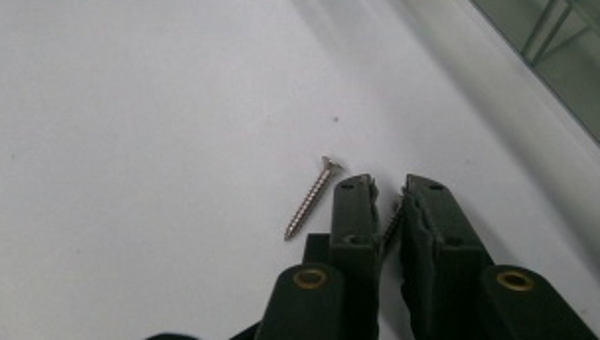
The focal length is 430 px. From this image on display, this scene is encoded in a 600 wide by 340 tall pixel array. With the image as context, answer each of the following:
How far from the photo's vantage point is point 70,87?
0.460 ft

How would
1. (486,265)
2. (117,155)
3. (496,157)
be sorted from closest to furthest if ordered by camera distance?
(486,265) < (496,157) < (117,155)

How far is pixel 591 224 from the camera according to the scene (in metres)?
0.099

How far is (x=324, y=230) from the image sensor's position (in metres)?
0.112

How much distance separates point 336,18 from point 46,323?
117 mm

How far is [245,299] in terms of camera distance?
0.111 meters

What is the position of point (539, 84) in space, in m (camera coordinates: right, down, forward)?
(0.066, -0.024, 0.112)

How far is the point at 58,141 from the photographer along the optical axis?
0.136 meters

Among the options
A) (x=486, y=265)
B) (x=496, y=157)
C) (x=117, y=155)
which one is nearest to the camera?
(x=486, y=265)

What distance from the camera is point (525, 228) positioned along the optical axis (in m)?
0.102

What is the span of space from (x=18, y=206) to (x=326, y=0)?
0.356 ft

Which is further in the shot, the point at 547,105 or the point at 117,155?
the point at 117,155

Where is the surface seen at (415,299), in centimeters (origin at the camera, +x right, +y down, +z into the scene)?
(2.1, 2.4, 7.7)

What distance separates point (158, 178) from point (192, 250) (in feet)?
0.076

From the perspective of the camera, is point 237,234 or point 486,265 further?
point 237,234

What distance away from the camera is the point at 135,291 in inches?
4.64

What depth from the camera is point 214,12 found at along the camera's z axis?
0.138 meters

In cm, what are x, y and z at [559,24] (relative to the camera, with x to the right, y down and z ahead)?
(5.9, -3.3, 9.2)

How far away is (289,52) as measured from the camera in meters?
0.129

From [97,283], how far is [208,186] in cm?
3.9

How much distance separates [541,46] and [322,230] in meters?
0.073

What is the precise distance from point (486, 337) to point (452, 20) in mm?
93
